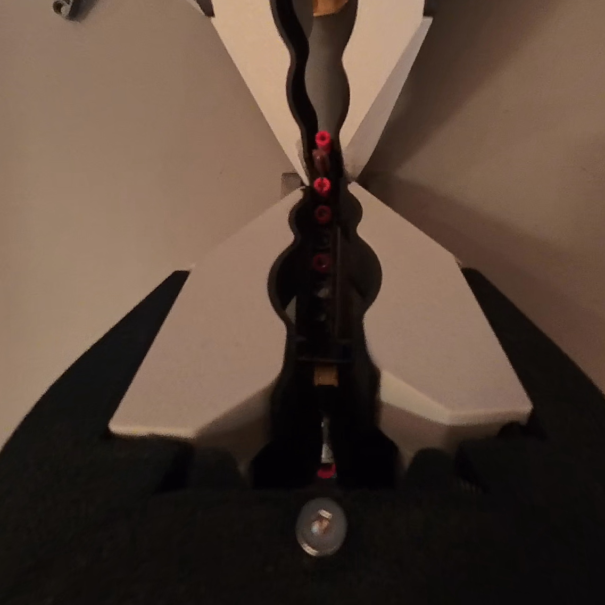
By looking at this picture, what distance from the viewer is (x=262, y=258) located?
99 mm

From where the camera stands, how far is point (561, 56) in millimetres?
156

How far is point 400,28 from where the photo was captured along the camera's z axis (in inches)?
4.08

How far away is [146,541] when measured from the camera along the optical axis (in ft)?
0.18

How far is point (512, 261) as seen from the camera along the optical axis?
0.16m

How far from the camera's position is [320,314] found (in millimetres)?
145

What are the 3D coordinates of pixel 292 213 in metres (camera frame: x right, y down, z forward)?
(-0.002, -0.025, 0.114)

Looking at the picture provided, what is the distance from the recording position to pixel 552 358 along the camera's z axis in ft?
0.25

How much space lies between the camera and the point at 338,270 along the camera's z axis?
0.14m

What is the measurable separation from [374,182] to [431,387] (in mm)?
116

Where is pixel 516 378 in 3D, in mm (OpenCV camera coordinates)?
(36, 12, 73)

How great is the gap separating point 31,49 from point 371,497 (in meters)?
0.24

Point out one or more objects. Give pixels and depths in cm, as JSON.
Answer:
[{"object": "black holed beam assembly", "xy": [326, 292], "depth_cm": 14.4}]
